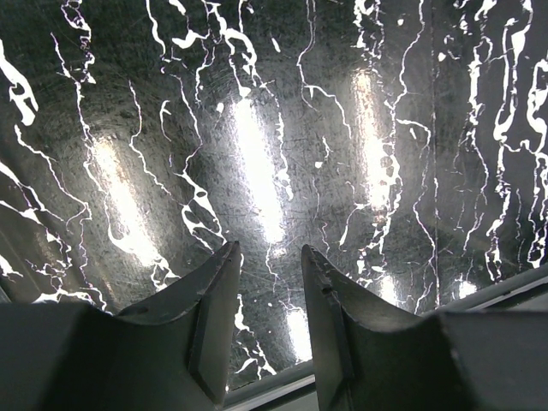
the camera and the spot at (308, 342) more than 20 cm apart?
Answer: yes
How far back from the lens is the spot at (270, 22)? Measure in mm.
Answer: 232 mm
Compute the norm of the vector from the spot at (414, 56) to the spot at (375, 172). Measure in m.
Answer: 0.099 m
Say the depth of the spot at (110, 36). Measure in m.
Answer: 0.209 m
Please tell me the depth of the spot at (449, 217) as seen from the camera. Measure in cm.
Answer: 33.2 cm
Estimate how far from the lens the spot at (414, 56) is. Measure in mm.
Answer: 268 mm
